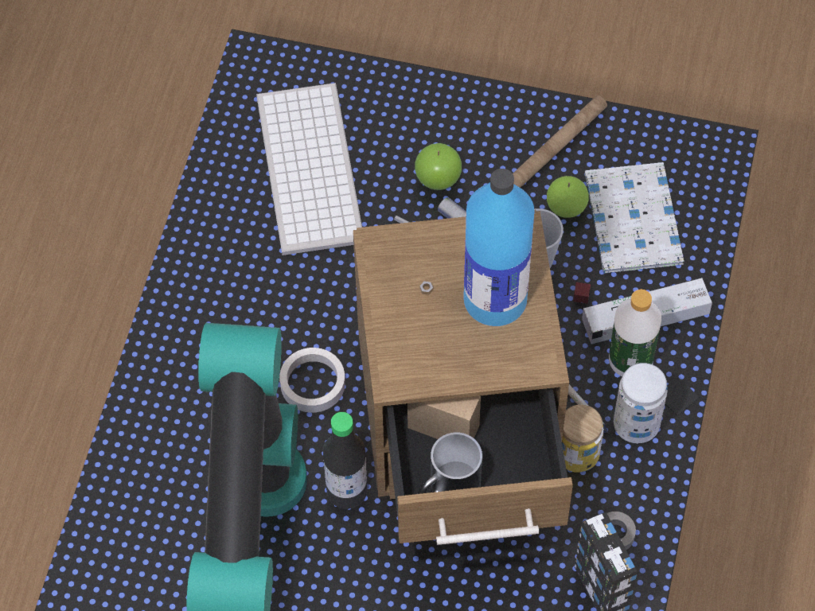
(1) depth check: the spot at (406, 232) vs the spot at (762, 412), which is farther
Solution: The spot at (762, 412) is further away.
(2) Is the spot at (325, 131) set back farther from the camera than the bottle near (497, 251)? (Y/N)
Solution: Y
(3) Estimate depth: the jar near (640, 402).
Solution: Maybe 10.5 feet.
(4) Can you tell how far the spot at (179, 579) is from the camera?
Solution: 10.6 feet, roughly.
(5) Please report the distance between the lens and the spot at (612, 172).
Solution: About 11.6 feet from the camera.
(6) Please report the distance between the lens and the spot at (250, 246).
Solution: The camera is 11.5 feet from the spot at (250, 246).
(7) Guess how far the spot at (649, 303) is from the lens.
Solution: 10.6 feet, roughly.
